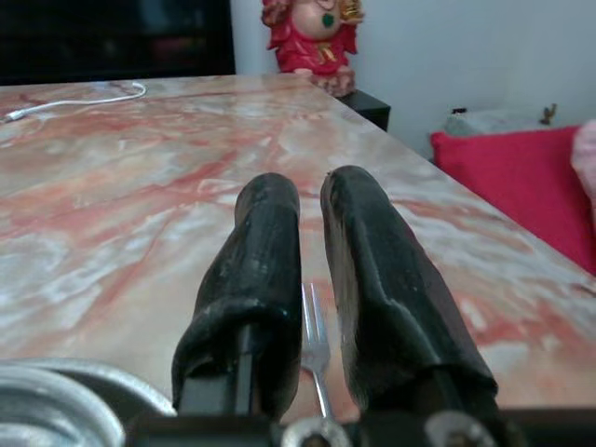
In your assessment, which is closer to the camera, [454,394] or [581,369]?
[454,394]

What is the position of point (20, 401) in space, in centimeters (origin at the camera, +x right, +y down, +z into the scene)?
(-10.9, 7.1, 14.9)

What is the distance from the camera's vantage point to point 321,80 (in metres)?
1.24

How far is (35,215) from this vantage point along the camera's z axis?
1.085 ft

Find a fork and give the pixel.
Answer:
[314, 345]

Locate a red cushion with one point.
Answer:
(522, 187)

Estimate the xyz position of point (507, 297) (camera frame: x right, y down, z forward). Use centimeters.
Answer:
(14.8, 5.4, 26.4)

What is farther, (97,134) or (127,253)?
(97,134)

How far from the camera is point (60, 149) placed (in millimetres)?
456

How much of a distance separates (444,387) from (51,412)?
0.500 feet

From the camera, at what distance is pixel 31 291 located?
25.4 centimetres

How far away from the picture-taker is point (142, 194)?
14.37 inches

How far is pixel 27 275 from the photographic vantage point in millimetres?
267

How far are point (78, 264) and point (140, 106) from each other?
40.8 centimetres

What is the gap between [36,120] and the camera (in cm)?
54.3

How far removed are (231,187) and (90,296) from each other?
0.17 meters

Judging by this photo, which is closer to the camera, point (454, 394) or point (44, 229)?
point (454, 394)

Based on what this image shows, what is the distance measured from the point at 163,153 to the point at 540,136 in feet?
2.63

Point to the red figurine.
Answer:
(312, 38)

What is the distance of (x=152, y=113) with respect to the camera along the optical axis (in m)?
0.58
